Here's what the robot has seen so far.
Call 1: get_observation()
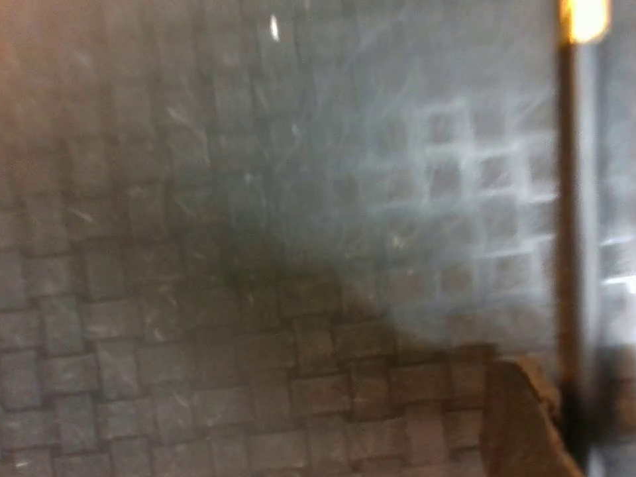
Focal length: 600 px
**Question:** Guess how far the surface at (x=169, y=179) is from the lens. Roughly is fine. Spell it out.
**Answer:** Thirteen centimetres

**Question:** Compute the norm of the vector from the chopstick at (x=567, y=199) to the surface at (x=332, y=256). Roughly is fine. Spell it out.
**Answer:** Five centimetres

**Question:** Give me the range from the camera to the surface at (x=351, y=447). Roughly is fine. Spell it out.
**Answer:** Twelve centimetres

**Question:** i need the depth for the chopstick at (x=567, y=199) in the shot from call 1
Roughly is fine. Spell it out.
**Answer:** Twelve centimetres

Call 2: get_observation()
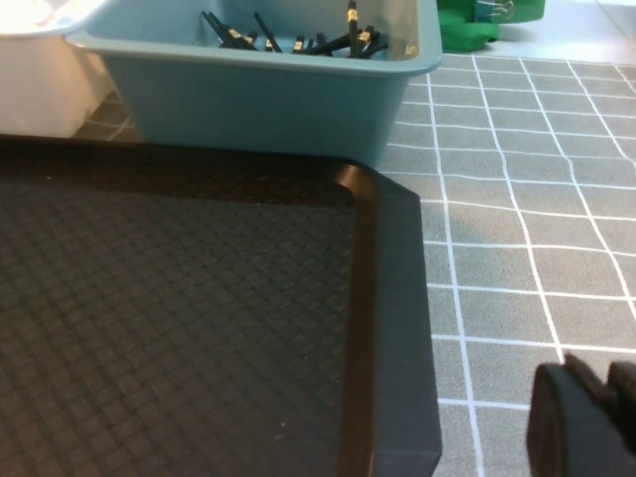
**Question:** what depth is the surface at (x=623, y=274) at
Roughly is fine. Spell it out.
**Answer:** Thirty-four centimetres

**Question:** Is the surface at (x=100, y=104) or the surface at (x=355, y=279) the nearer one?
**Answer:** The surface at (x=355, y=279)

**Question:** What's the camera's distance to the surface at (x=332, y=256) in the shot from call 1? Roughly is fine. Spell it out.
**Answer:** Thirteen centimetres

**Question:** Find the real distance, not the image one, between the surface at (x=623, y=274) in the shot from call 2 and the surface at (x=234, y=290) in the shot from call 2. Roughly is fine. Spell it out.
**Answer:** Twenty-two centimetres

